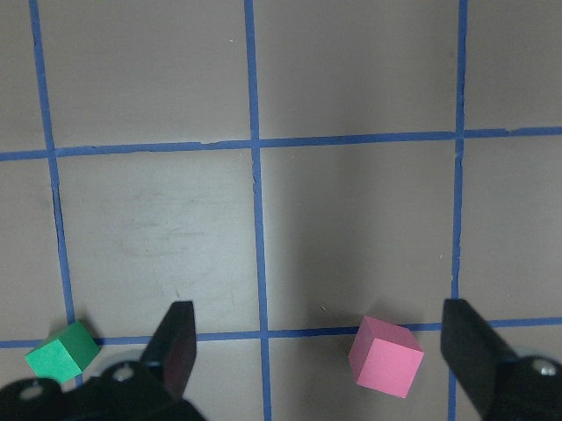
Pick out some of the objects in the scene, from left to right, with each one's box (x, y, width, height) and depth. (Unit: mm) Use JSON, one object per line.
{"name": "green cube", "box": [25, 322, 75, 61], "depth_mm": 467}
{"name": "pink cube", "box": [349, 316, 75, 82], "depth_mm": 455}

